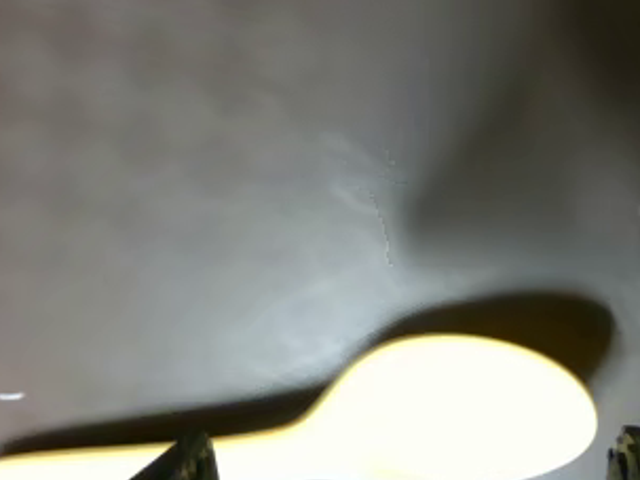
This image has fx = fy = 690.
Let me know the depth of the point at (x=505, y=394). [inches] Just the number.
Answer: 4.9
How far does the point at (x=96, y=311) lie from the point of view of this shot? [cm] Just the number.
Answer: 15.7
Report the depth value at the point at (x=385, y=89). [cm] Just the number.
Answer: 11.8
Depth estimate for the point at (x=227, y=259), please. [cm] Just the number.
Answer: 14.0
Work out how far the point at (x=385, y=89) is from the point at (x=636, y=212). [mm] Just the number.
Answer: 47
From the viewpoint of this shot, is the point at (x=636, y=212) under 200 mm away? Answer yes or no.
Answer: Yes
